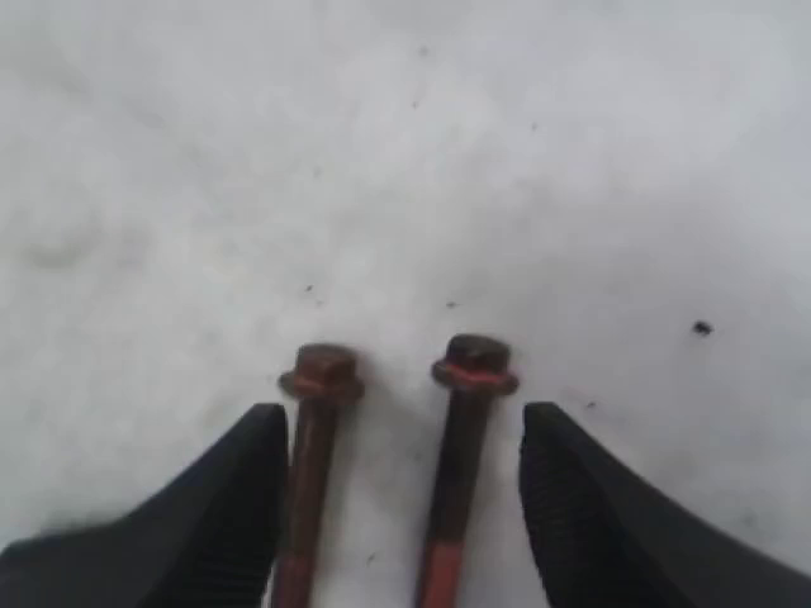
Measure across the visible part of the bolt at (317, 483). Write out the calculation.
Actual size ≈ 5.6 cm
Edge pixels: (314, 569), (322, 344)
Size in the image = √((322 - 314)² + (569 - 344)²) = 225 px
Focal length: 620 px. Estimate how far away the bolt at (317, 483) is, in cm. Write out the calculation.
Depth = focal length · actual size / size in the image = 620 · 5.6 / 225 = 15.4 cm
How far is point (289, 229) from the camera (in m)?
0.154
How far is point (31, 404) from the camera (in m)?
0.159
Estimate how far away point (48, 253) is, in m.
0.156
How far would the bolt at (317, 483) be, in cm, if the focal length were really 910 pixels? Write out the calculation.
Depth = focal length · actual size / size in the image = 910 · 5.6 / 225 = 22.6 cm
